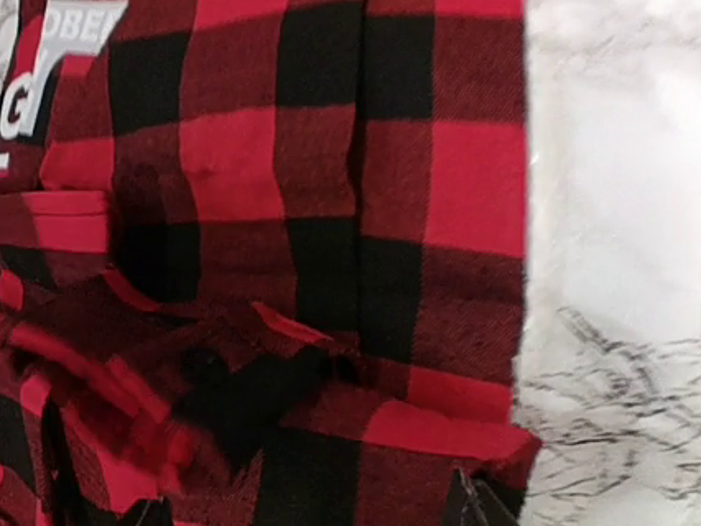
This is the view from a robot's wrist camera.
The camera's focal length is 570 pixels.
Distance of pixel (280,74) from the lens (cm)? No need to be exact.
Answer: 18 centimetres
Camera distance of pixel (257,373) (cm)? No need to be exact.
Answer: 15 centimetres
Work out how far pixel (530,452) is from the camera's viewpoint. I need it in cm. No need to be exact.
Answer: 14 centimetres
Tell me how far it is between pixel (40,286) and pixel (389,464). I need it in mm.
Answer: 154 millimetres
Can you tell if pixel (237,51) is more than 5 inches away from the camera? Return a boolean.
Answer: true
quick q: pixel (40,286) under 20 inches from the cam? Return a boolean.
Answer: true
